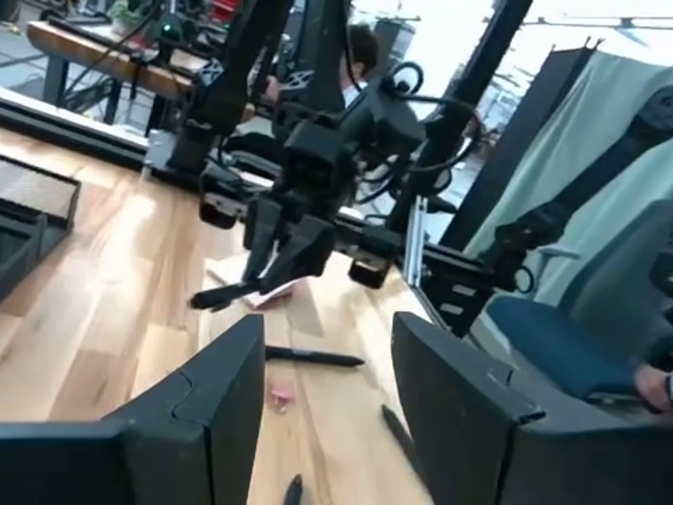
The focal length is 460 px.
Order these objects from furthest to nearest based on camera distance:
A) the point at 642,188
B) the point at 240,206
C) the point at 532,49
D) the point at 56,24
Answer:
the point at 532,49
the point at 642,188
the point at 56,24
the point at 240,206

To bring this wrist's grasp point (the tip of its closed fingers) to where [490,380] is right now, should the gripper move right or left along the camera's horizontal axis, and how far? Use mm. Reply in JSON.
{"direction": "right", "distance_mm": 24}

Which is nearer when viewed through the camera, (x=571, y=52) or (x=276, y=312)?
(x=276, y=312)

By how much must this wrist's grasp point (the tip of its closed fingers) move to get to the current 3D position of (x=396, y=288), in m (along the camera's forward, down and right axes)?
(0.574, 0.033, 0.086)

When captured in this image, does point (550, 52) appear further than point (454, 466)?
Yes

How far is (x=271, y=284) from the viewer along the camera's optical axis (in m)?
0.354

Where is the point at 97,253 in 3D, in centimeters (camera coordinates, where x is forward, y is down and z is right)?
(43.2, 0.1, -23.9)

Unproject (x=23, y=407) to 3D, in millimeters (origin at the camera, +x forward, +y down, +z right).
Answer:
(258, 95, -192)

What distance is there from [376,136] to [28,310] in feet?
1.101

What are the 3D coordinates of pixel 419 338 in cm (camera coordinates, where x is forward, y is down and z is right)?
(9.0, 1.7, 1.6)

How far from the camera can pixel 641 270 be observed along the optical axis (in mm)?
1856

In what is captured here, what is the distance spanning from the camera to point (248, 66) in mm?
628

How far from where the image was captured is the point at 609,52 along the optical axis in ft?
8.926

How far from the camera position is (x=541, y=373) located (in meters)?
1.635

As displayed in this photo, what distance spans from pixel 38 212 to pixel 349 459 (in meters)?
0.382

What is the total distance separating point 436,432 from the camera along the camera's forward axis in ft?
0.274

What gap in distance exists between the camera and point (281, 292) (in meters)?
0.511

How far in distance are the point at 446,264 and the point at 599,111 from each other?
8.193ft

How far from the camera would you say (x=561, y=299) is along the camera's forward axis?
206.0 centimetres

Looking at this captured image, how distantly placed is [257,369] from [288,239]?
12.49 inches

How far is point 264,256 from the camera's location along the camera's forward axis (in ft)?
1.212

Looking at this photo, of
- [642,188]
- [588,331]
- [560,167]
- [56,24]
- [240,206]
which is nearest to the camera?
[240,206]

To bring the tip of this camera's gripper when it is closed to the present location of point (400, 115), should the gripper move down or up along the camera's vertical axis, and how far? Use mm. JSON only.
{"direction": "up", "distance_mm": 157}

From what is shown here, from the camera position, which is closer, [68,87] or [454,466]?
[454,466]

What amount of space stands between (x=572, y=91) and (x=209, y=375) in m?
3.282

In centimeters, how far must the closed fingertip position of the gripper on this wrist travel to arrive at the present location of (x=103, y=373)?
26.7

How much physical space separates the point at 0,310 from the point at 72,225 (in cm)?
14.9
